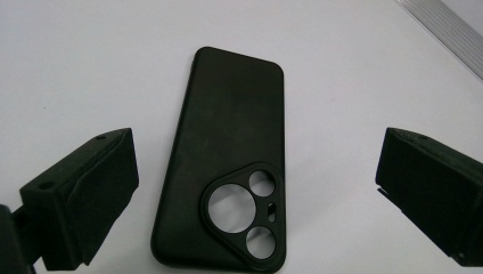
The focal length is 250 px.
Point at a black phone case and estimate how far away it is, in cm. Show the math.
Pixel: (228, 145)
Edge pixels: (171, 155), (283, 163)
Size in the image = sqrt((283 - 171)^2 + (163 - 155)^2) = 112 px
Real size ≈ 7.6 cm
Distance from the camera = focal length * real size / size in the image = 250 * 7.6 / 112 = 17.0 cm
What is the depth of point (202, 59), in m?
0.199
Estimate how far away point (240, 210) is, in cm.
16.1
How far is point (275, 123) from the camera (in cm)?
18.8
